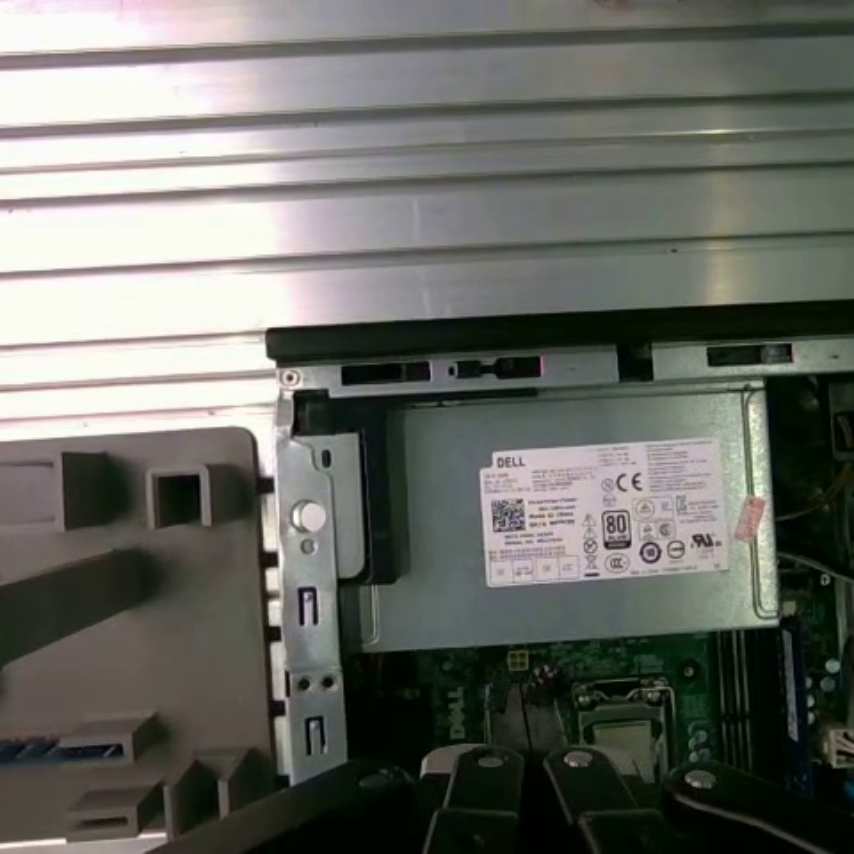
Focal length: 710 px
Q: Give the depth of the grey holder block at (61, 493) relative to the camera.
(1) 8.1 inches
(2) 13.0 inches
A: (2) 13.0 inches
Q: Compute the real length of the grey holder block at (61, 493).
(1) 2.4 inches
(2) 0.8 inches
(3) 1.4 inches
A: (1) 2.4 inches
